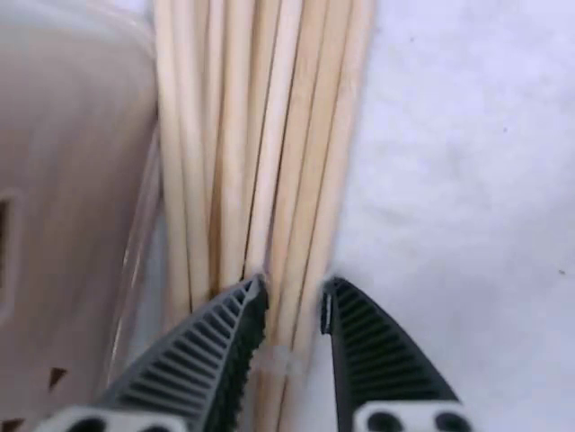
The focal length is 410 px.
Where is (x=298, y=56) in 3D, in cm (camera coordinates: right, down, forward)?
(0.5, -3.8, 10.2)

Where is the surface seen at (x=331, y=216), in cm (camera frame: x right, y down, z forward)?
(1.5, 0.2, 11.5)

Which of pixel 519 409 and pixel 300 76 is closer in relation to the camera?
pixel 300 76

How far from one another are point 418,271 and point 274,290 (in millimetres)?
45

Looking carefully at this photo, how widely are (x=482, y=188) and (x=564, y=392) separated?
0.280 ft

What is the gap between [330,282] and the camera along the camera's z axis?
123mm

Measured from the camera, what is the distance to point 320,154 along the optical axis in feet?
0.36

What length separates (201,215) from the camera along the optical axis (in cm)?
11.8

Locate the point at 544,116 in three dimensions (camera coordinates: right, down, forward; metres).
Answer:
(0.070, -0.025, 0.107)

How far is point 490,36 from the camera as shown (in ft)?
0.33

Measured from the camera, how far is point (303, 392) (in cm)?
14.1

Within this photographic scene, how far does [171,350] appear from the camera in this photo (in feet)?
0.33

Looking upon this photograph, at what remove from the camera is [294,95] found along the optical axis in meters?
0.10

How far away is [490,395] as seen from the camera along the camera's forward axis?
0.472 feet

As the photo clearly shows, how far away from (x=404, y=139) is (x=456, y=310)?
6.0 cm

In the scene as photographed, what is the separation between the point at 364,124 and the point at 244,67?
34mm

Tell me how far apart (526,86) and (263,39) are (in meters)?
0.07

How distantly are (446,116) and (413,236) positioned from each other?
36mm

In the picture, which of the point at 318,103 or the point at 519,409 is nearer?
the point at 318,103

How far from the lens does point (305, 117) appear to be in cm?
10.7
